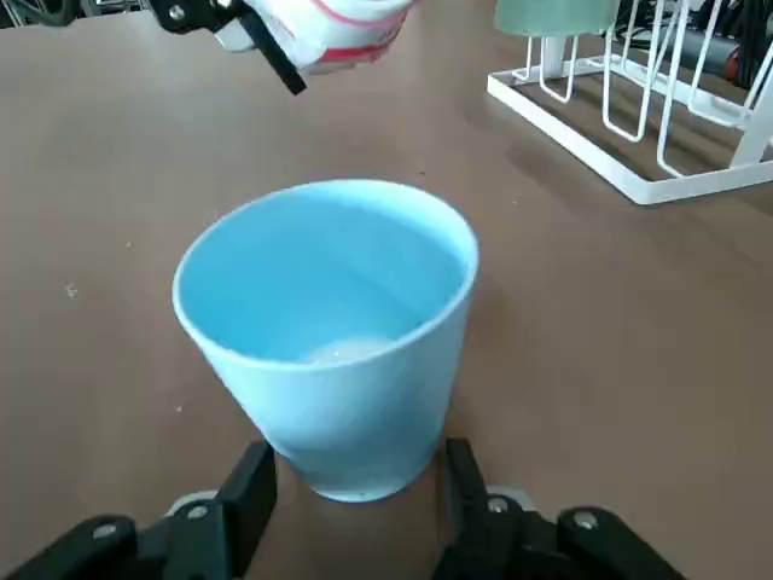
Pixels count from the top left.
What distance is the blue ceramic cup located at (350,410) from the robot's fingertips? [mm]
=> 61
